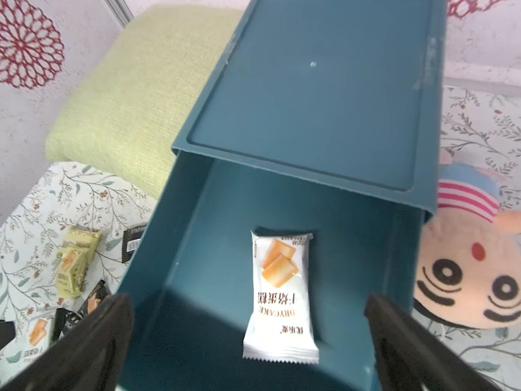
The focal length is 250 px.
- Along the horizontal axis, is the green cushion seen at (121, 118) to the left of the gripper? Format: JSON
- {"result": true}
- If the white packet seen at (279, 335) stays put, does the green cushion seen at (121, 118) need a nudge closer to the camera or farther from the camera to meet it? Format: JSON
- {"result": "closer"}
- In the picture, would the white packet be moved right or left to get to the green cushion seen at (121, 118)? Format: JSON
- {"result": "left"}
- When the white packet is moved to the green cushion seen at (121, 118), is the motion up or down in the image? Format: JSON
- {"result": "up"}
